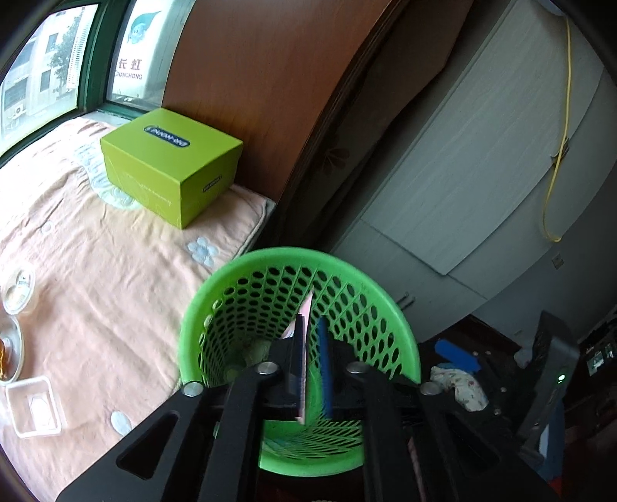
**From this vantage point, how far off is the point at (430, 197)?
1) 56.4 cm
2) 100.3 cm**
1

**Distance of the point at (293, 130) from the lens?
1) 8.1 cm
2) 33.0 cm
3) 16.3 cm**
2

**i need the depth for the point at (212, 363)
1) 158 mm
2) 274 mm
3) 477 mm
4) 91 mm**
2

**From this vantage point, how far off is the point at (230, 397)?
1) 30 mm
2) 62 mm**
2

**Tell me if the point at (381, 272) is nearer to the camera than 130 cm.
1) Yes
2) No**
1

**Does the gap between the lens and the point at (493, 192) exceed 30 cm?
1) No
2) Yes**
2

